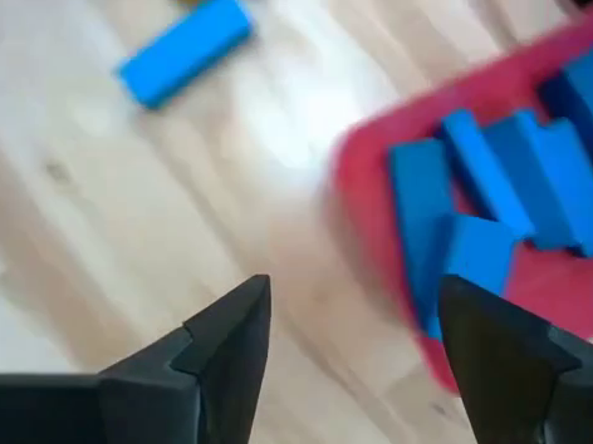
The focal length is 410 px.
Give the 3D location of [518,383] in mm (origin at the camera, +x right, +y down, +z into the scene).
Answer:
(38, 28, 67)

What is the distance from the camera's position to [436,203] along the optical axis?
213 millimetres

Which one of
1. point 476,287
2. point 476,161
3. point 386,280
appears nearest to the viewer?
point 476,287

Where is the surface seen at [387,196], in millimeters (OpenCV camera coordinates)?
(52, -15, 231)

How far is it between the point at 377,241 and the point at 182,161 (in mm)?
120

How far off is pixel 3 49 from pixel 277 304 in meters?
0.21

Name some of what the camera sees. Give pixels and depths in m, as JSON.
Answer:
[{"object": "red bin", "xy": [523, 172], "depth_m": 0.210}]

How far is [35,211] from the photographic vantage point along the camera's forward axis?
0.24 m

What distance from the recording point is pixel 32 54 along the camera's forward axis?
0.24 metres

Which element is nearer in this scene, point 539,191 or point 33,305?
point 539,191

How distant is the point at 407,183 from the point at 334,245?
5.4 cm

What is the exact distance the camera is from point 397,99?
0.762 ft

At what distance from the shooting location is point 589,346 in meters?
0.06

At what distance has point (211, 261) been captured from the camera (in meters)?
0.23

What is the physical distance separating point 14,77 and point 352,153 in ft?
0.65

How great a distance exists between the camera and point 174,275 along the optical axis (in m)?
0.24

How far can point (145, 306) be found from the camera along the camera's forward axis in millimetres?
236

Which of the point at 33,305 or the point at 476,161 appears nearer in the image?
the point at 476,161
